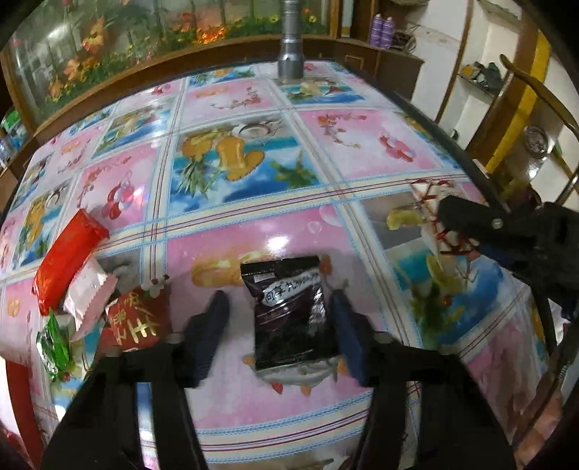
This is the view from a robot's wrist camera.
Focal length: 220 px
How much more remote from the camera is the patterned table at pixel (232, 109) than the point at (224, 229)? Roughly is fine.
The gap is 10 centimetres.
Does the point at (137, 345) sit beyond the 17 centimetres mark from the camera? (yes/no)
No.
What's the range from the camera to the point at (341, 178)? Roughly is fine.
18 centimetres.
the depth at the black snack packet at pixel (290, 311)? Roughly is fine.
Around 11 centimetres.
how far away is the point at (224, 209) from the camera in this shot
Roughly is fine.
It's roughly 16 centimetres from the lens.
Along the optical axis, what's the offset from the point at (211, 384) to the point at (225, 142)? Roughly is fine.
The point at (225, 142) is 11 centimetres farther back.
Please compute the straight-line distance between the point at (341, 178) and the patterned table at pixel (232, 109). Roughly is fine.
Approximately 18 centimetres.
